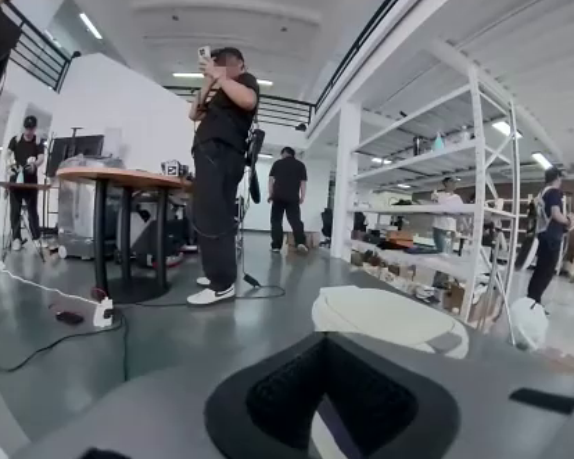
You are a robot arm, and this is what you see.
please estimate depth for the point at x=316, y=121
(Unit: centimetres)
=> 416.2cm, roughly.
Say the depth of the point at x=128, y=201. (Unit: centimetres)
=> It's roughly 146.7cm from the lens.
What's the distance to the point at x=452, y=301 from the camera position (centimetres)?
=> The point at x=452, y=301 sits about 129.2cm away.
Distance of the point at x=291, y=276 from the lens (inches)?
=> Estimated at 79.3in.
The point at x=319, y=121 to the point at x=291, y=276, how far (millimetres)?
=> Straight line: 3499mm.
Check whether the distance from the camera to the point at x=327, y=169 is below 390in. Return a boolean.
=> True
